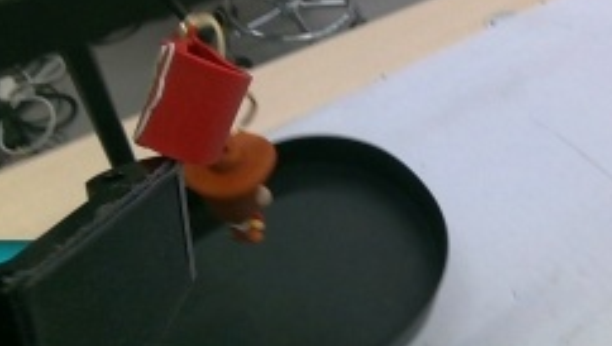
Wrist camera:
Q1. Give me the depth of point [436, 54]. Answer in cm. Answer in JSON.
A1. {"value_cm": 46.9}

Q2. How far back from the lens is point [102, 261], in cm? Answer in JSON.
A2. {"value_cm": 7.1}

Q3. Depth reading at point [110, 13], in cm? Answer in JSON.
A3. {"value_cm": 21.5}

Q4. As seen in the photo, which lies farther from the camera: point [233, 296] or point [494, 155]? Answer in JSON.
A4. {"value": "point [494, 155]"}

Q5. Looking at this photo, what's the depth of point [580, 54], in cm? Answer in JSON.
A5. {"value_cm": 46.3}

Q6. please estimate depth for point [317, 268]
Answer in cm. Answer in JSON.
A6. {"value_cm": 34.2}

Q7. What's the length of the vector from point [233, 296] to point [436, 54], in cm? Answer in JSON.
A7. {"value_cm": 27.1}

